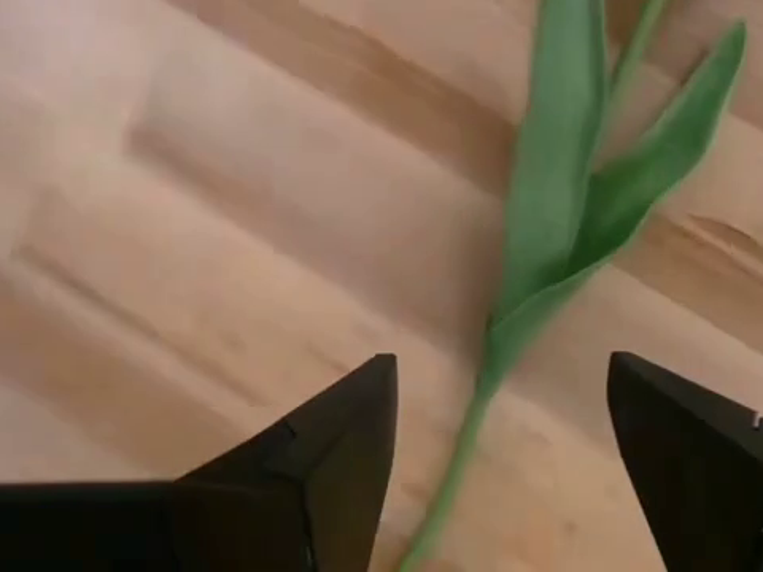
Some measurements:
pointing at the green stem at (458, 461): required horizontal and vertical move
Reply in plain English.
About 0.4 inches left and 1.8 inches down.
Distance the end effector must still advance to draw even with the green stem at (458, 461)? Reply in plain English.
1.1 inches more.
